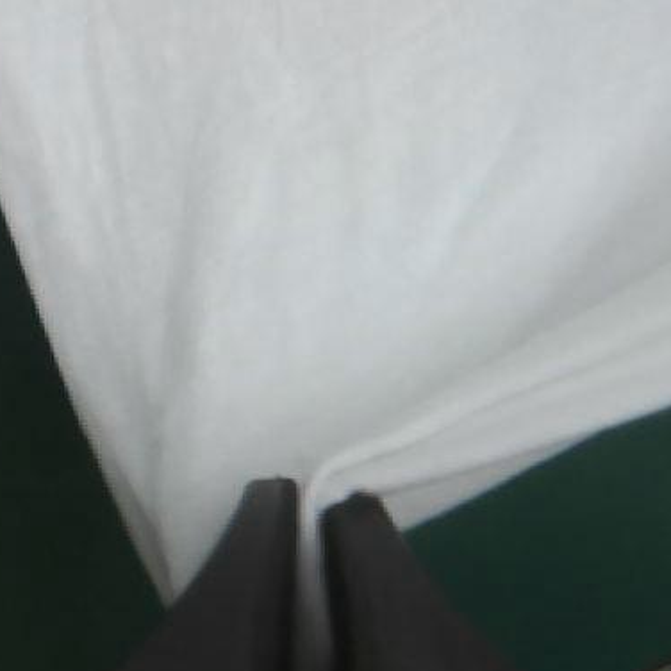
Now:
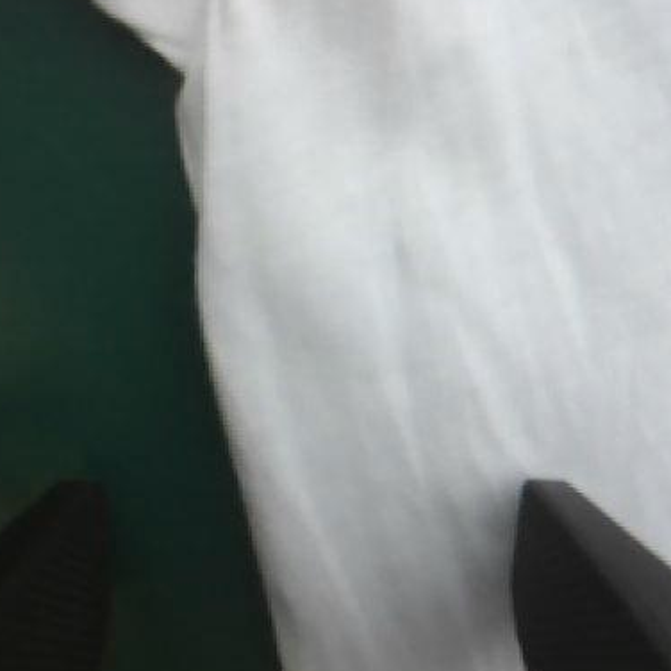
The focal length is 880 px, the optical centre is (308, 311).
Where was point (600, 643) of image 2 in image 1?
on the gripper
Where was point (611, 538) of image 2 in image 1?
on the gripper
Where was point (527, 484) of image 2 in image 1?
on the gripper
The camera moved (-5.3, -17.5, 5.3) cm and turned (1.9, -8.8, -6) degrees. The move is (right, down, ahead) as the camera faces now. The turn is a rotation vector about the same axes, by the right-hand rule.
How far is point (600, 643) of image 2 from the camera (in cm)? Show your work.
In image 1: it moves with the camera, so can't triangulate
Estimated depth ≈ 9.1 cm
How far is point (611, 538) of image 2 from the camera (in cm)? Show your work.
In image 1: it moves with the camera, so can't triangulate
Estimated depth ≈ 9.8 cm
